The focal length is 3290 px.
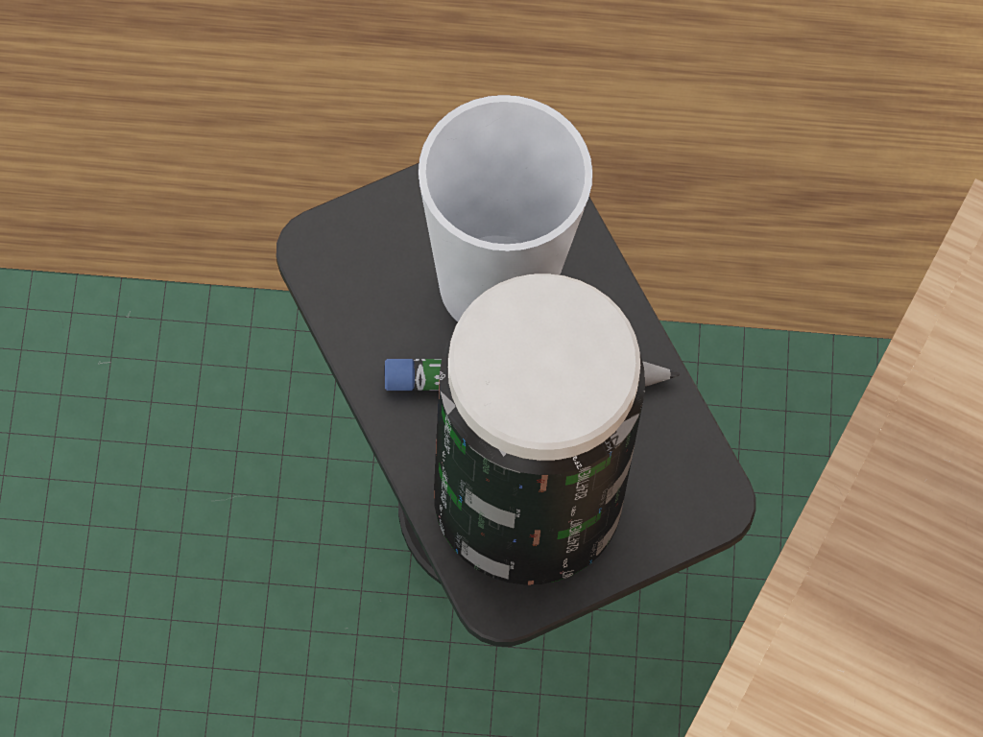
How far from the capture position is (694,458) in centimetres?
142.7

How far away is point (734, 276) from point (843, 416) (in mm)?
754

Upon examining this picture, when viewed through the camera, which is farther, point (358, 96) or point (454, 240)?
point (358, 96)

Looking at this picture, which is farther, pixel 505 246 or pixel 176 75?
pixel 176 75

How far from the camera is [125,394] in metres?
1.609

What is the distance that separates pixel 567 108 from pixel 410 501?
1.035 metres

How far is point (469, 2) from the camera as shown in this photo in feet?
8.032

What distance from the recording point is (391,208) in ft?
4.824

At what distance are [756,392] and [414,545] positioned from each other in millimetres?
189

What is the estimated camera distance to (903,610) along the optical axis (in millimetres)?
1091

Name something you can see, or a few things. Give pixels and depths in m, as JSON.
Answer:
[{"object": "jar", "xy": [536, 428], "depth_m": 1.265}]

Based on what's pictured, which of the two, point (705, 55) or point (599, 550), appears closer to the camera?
point (599, 550)

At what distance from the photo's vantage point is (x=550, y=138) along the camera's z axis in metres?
1.381

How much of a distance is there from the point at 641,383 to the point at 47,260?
1.127 metres

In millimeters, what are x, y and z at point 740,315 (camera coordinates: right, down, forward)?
(178, -38, 2354)

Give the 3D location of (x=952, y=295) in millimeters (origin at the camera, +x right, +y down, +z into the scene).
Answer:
(160, -25, 1138)

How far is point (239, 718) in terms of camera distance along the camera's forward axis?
1545mm

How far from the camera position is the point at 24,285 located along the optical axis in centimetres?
163.0
